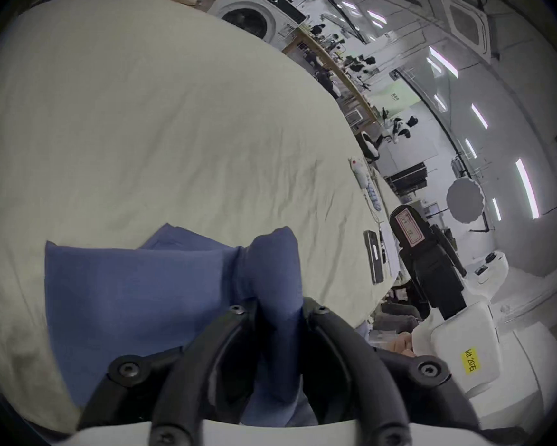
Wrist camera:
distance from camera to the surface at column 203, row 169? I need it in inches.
The depth is 8.4 in.
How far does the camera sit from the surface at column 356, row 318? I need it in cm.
It's 35.5 cm away.
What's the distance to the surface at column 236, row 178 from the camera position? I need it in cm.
Looks like 24.7 cm.
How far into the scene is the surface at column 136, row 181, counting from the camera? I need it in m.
Estimated at 0.149 m.
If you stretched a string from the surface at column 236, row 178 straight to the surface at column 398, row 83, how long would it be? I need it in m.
About 6.087 m.
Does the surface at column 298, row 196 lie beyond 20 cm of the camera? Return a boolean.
True
